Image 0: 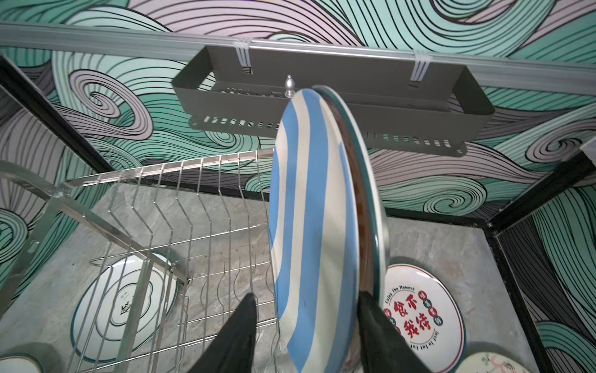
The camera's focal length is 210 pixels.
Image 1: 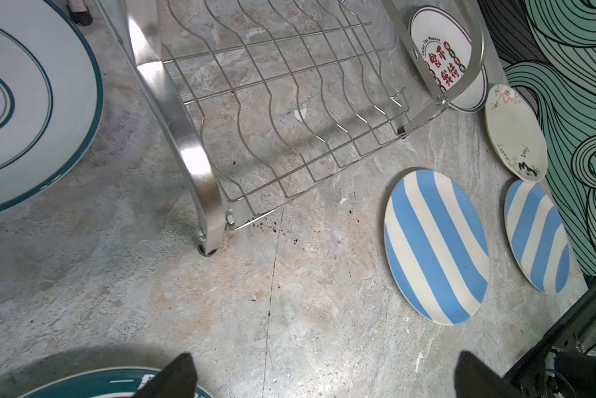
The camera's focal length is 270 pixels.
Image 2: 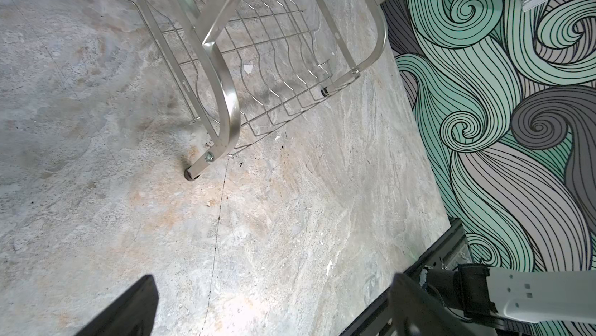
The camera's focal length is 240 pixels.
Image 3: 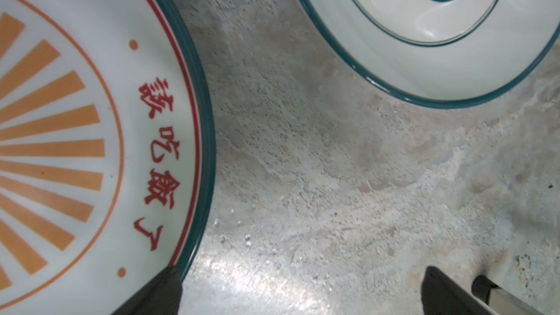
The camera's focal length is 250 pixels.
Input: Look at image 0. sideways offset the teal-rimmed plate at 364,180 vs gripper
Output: 27mm right.
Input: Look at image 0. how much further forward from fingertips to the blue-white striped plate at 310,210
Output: 64mm.
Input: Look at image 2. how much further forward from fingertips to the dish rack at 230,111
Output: 105mm.
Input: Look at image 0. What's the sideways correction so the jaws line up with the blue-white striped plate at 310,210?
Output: 4mm right.
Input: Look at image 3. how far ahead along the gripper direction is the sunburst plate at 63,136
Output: 31mm.
